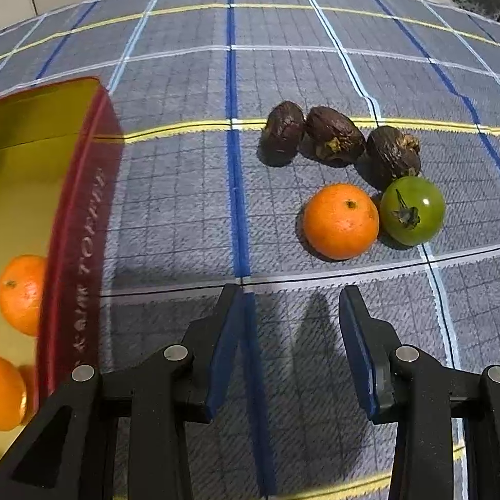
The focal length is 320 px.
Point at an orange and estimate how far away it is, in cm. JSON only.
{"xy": [340, 221], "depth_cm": 14.4}
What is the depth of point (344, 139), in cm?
17.1
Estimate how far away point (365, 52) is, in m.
0.278
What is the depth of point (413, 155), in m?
0.175
